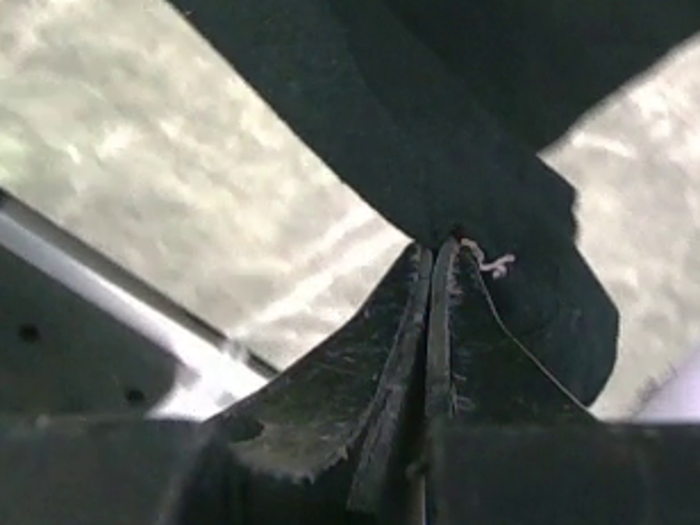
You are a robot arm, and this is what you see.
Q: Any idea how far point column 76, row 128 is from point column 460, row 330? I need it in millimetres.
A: 208 millimetres.
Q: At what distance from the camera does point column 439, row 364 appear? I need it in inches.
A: 3.7 inches.
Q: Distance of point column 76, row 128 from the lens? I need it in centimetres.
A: 28.2 centimetres.
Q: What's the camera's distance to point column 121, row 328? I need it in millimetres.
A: 309 millimetres.
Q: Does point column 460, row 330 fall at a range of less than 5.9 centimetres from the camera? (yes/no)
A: No.
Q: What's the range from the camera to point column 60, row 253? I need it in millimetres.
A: 300 millimetres.
